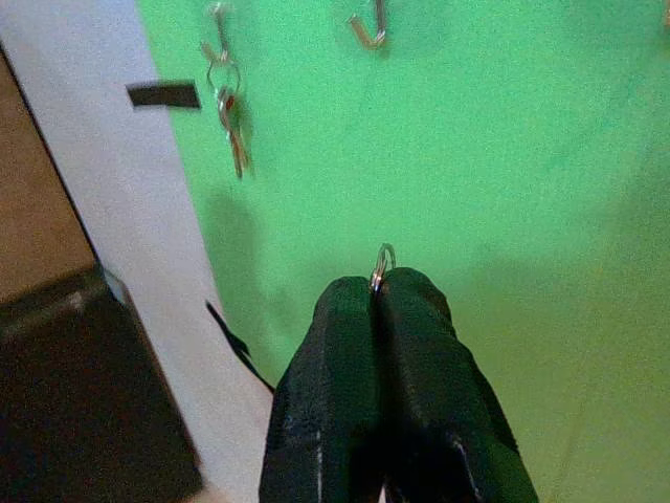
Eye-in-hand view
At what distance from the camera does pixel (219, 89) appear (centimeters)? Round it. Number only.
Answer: 24
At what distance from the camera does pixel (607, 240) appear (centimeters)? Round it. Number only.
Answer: 13
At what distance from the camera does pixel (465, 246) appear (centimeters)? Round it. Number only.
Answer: 17
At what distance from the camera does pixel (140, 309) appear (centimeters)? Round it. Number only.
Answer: 73
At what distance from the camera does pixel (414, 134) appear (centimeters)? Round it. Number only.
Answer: 17
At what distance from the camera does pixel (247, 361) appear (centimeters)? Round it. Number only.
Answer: 41
